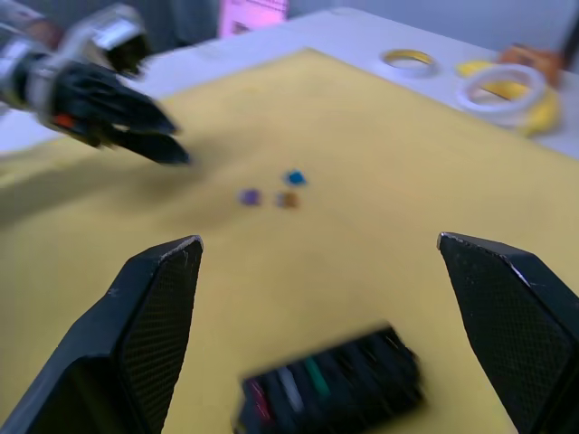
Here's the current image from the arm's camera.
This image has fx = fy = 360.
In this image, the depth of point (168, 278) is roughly 76 millimeters.
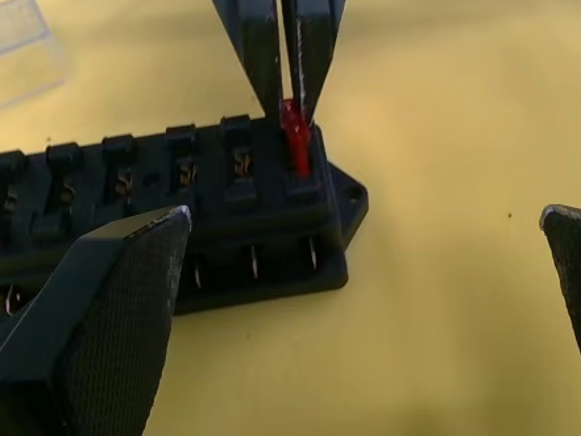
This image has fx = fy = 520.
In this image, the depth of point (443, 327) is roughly 126 millimeters.
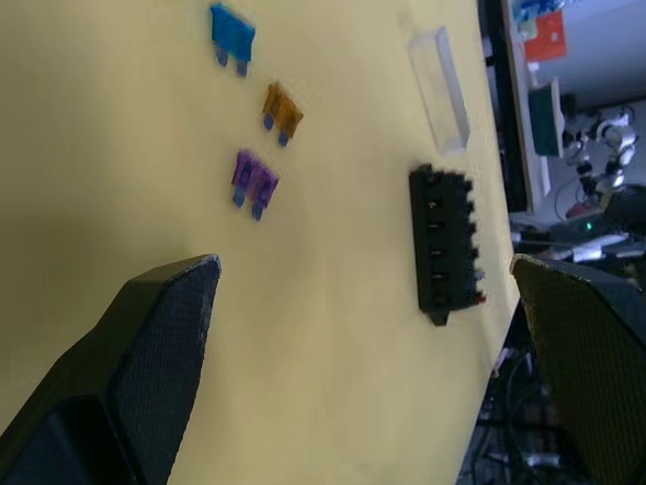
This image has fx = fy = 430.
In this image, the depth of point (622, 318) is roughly 65 millimeters.
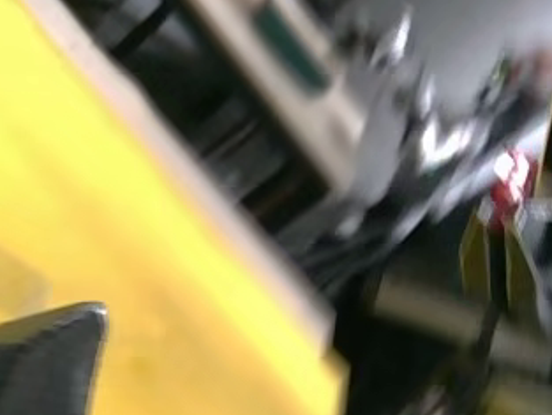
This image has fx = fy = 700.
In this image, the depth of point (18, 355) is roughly 72 millimeters.
